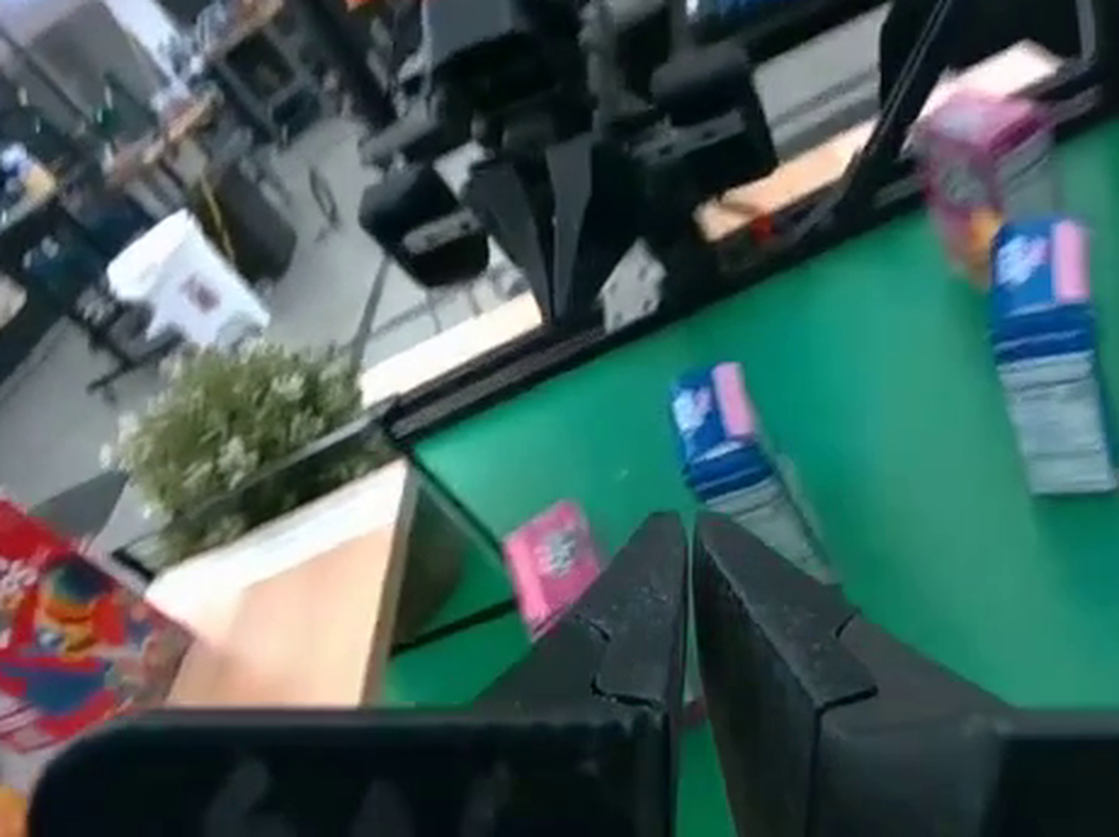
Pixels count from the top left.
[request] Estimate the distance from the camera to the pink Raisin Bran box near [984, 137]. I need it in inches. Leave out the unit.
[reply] 17
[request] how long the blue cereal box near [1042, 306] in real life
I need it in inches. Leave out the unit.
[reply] 5
